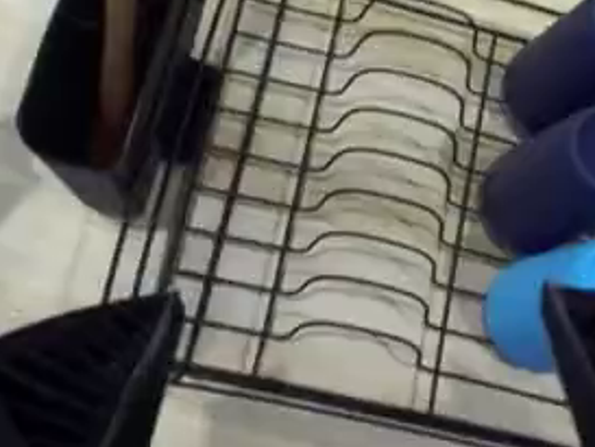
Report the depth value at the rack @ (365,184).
~54.4 centimetres

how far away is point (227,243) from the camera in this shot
~51.8 centimetres

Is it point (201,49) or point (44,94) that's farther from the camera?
point (201,49)

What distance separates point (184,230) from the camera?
~51.7 centimetres

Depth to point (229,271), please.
~51.4 centimetres

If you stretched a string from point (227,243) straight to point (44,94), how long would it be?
~15.4 centimetres

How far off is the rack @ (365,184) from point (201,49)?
~14.5 centimetres

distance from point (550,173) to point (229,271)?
~20.7 centimetres

